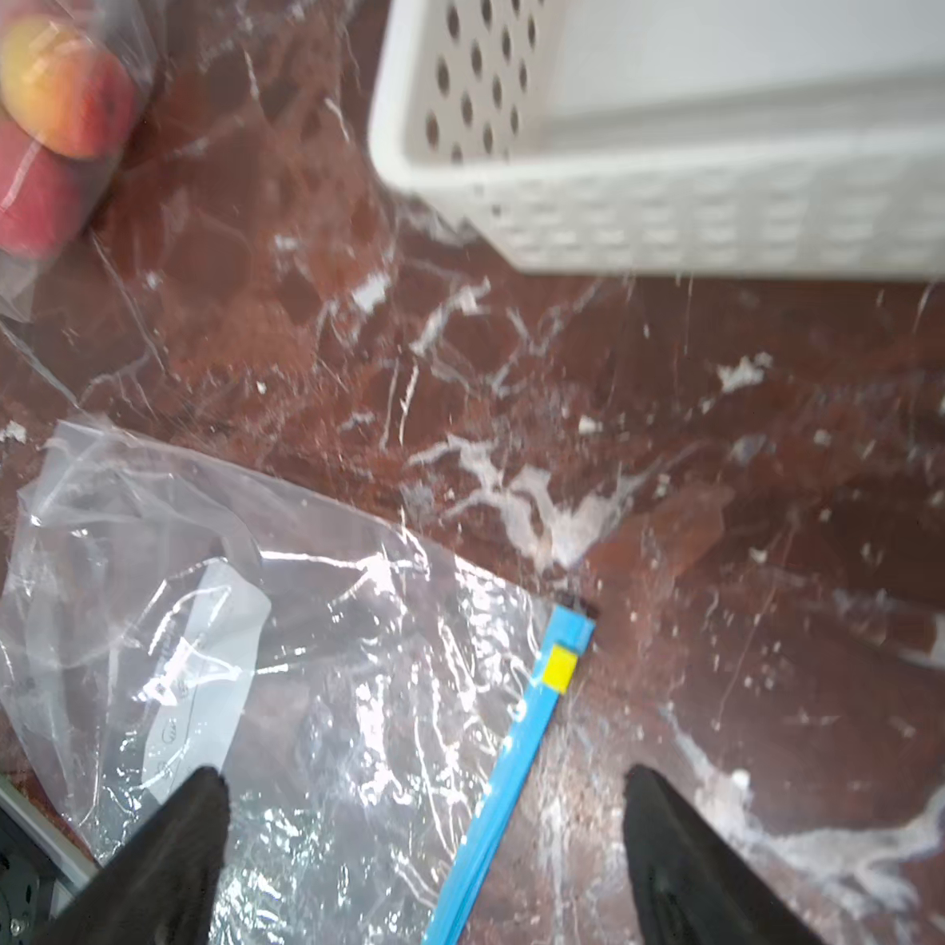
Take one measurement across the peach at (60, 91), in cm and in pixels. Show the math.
Physical span ~ 6.4 cm
Edges: (29, 134), (98, 42)
Span in pixels = sqrt((98 - 29)**2 + (134 - 42)**2) = 115 px
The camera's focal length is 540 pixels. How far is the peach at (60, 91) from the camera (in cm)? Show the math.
Distance = focal length * physical span / span in pixels = 540 * 6.4 / 115 = 30.1 cm
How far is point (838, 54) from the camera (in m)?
0.166
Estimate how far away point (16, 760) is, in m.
0.390
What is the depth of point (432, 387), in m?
0.234
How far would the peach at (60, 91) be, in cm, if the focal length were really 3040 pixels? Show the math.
Distance = focal length * physical span / span in pixels = 3040 * 6.4 / 115 = 169.2 cm
